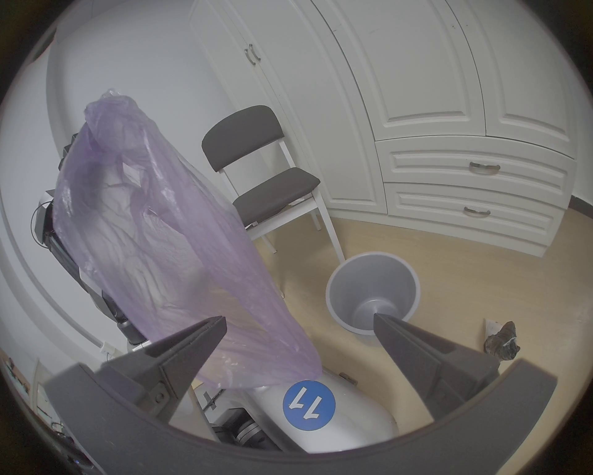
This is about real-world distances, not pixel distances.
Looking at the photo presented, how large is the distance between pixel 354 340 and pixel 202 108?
1467 mm

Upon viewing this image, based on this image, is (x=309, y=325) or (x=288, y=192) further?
(x=309, y=325)

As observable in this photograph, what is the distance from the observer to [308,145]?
753mm

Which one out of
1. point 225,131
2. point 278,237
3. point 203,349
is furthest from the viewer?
point 278,237

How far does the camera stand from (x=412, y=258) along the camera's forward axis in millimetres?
591

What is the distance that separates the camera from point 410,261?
1.926 feet

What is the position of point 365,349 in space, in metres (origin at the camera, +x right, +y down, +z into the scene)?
(0.226, 0.363, 0.433)

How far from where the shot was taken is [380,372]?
0.357 meters

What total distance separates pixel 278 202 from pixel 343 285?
0.319 meters

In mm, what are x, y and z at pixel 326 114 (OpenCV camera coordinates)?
(127, -523, 570)

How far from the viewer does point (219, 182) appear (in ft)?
3.341

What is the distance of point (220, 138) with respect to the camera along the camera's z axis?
63.4 cm

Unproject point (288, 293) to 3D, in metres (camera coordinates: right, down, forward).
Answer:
(-0.036, 0.267, 0.759)

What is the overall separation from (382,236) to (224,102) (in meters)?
1.287

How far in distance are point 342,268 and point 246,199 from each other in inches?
18.41

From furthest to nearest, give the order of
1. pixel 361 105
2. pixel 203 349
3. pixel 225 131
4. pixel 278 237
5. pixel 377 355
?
pixel 278 237, pixel 225 131, pixel 361 105, pixel 377 355, pixel 203 349

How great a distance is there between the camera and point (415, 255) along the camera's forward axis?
59.4 centimetres

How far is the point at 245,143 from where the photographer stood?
26.37 inches

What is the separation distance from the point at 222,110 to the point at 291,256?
107.1 cm

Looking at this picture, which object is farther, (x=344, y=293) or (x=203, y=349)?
(x=344, y=293)

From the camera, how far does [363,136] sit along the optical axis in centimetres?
54.5

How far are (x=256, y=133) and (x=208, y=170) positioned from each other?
504mm

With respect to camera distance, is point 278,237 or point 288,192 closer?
point 288,192
